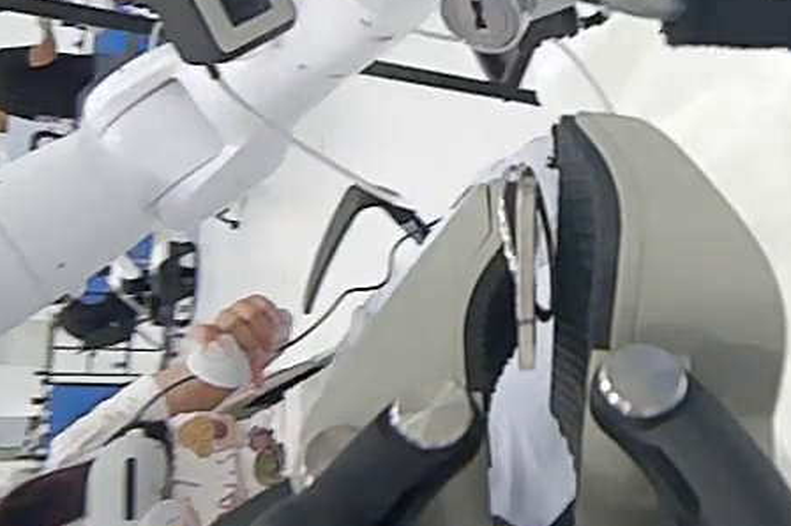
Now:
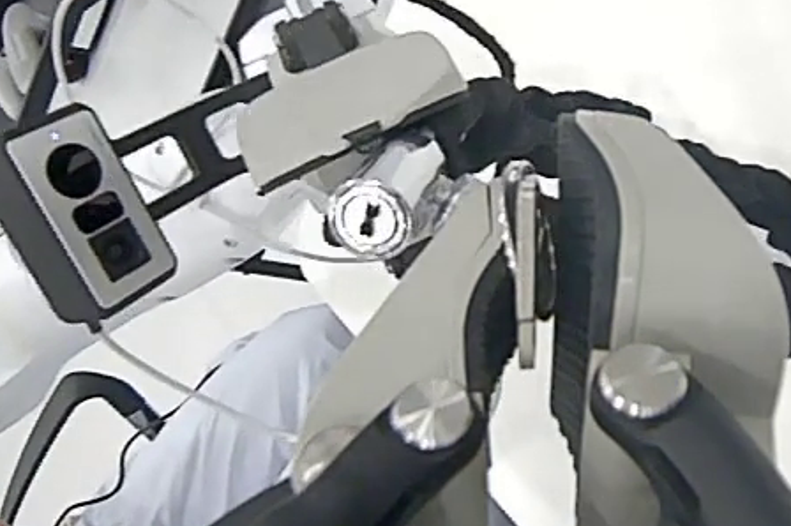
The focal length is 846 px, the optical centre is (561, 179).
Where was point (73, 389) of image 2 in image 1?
[356, 198]
